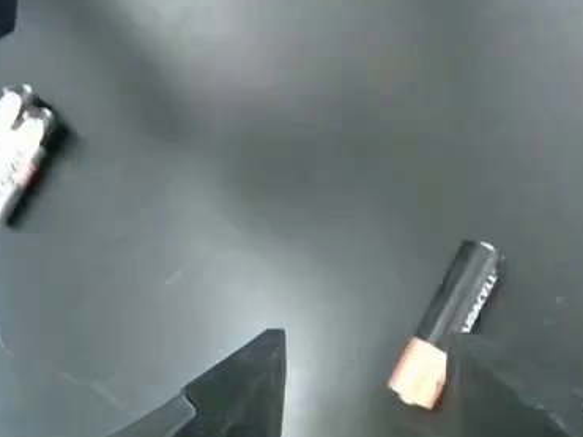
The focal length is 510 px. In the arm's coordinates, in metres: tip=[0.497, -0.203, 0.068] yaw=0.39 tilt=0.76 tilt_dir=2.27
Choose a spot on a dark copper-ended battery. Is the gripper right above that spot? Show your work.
Dark copper-ended battery: at (416, 384)
Where the gripper would land: (397, 384)
Gap right in the picture ~ 0.005 m
Gap up in the picture ~ 0.000 m
Picture right, in the arm's axes = (cos(yaw), sin(yaw)) = (cos(0.39), sin(0.39)) = (0.925, 0.380)
Picture up, in the arm's axes = (-sin(yaw), cos(yaw)) = (-0.380, 0.925)
Move = gap right * picture right + gap up * picture up = 0.005 * (0.925, 0.380) + 0.000 * (-0.380, 0.925) = (0.005, 0.002) m
Goal = tip + move = (0.497, -0.203) + (0.005, 0.002) = (0.502, -0.201) m
Distance to move = sqrt(0.005**2 + 0.002**2) = 0.005 m
Lined up (within 0.02 m)? 0.005 < 0.02, so yes
